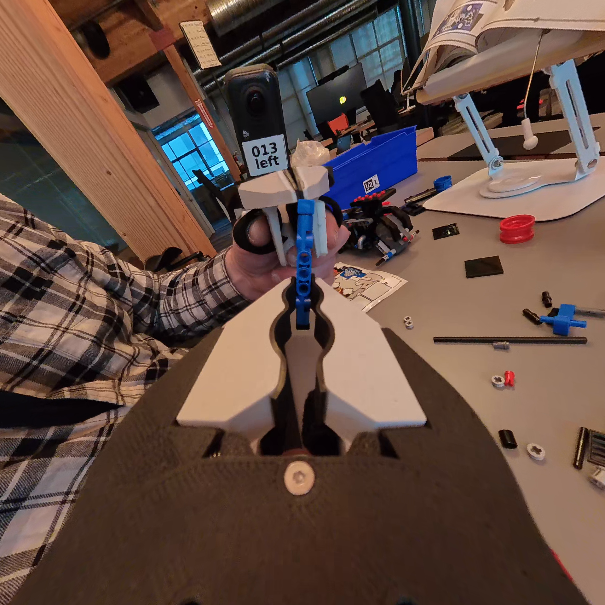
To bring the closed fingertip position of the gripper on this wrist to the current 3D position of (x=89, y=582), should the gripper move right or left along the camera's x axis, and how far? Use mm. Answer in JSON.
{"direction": "left", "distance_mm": 32}

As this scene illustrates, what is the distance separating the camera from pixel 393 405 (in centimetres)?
6.7

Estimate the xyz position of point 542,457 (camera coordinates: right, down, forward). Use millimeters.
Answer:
(131, 84, 138)

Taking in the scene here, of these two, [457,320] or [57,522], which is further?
[457,320]

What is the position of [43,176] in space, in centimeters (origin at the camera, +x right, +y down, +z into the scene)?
(-257.0, -124.4, 251.4)

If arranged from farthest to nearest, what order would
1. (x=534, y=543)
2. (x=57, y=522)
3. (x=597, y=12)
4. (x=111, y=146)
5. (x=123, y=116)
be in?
1. (x=123, y=116)
2. (x=111, y=146)
3. (x=597, y=12)
4. (x=57, y=522)
5. (x=534, y=543)

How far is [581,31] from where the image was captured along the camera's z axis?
0.672 feet

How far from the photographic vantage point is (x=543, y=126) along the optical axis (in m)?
0.528

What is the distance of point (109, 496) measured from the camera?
0.163ft

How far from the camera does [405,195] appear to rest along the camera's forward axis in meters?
0.554

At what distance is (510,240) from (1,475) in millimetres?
469

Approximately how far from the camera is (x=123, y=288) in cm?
31.7

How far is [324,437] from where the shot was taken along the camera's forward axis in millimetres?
203

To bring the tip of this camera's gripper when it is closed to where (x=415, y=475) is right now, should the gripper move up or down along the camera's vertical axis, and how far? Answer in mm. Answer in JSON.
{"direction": "down", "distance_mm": 49}

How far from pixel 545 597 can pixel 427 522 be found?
0.016m

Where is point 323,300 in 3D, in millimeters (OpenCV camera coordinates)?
(9, -1, 110)

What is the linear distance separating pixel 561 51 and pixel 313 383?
37.0cm

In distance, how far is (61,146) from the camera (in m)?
0.641

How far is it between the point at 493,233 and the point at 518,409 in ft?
0.800

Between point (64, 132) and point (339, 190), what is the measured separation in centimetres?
69.6

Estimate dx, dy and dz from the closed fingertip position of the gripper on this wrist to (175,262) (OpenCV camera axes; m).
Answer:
(-0.374, -0.102, 0.595)

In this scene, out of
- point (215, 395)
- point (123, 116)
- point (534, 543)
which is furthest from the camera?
point (123, 116)

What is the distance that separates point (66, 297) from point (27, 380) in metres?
0.084

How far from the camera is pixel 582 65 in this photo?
141.2 centimetres

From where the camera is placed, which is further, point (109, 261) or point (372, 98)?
point (372, 98)

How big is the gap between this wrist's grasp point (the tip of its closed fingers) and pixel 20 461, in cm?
21.5

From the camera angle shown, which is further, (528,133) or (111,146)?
(111,146)
